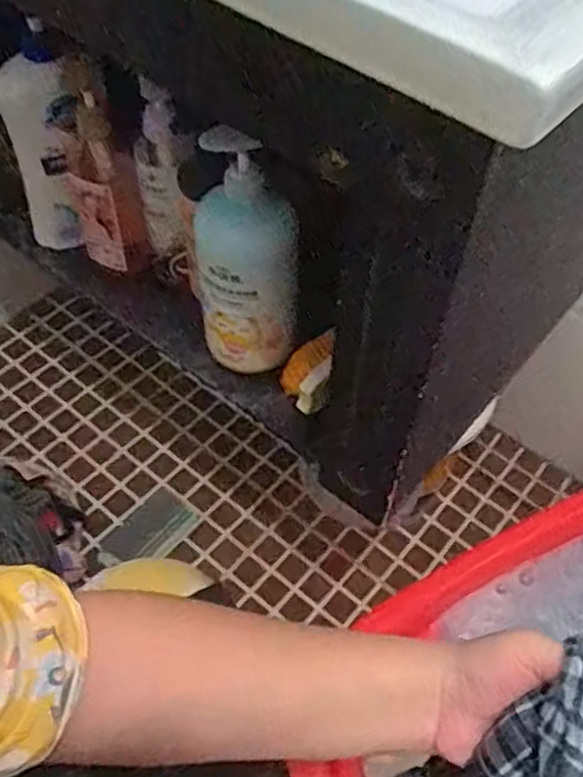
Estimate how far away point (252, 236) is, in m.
0.637
